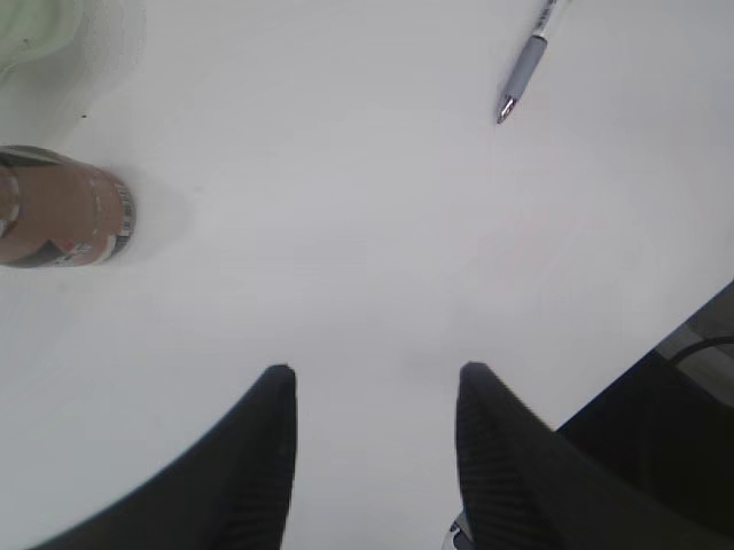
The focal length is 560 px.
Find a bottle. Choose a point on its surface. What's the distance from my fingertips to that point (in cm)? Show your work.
Where the fingertips would meet: at (378, 405), depth ≈ 12.0 cm
Bottle: at (67, 212), depth ≈ 26.1 cm
Ahead = object depth - fingertip depth = 26.1 - 12.0 = 14.1 cm
Right of the fingertips ≈ -14.0 cm
Down from the fingertips ≈ -5.2 cm
Total distance = √(ahead² + right² + down²) = √(14.1² + (-14.0)² + (-5.2)²) = 20.5 cm
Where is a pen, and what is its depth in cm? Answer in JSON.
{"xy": [533, 50], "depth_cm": 34.4}
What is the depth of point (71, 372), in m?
0.343
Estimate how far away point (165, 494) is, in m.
0.073
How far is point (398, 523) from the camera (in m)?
0.351
